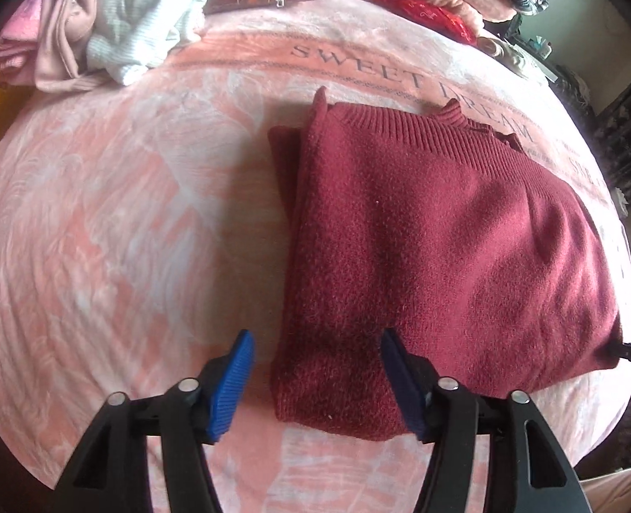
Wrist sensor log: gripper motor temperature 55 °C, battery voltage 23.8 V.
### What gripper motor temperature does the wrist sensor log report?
55 °C

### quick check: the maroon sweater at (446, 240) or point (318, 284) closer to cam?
Point (318, 284).

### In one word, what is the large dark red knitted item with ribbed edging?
Sweater

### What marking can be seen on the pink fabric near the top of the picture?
The fabric bears printed capital lettering that begins with the word "SWEET".

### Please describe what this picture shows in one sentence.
A maroon knitted garment lies folded on a pink and white patterned bedspread, with two black gripper fingers in the foreground and other fabric items piled along the far edge.

